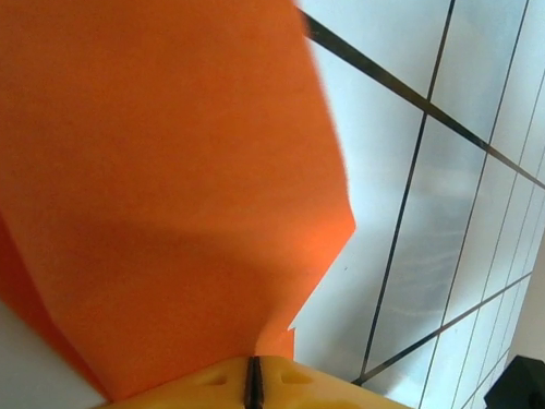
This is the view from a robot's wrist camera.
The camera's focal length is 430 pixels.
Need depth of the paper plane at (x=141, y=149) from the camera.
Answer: 6.1 cm
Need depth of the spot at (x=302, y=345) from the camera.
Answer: 11.7 cm
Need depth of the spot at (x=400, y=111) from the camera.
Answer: 13.3 cm
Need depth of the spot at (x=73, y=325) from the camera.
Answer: 5.9 cm
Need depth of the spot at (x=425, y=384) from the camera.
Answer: 24.2 cm
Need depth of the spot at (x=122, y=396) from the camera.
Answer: 6.9 cm
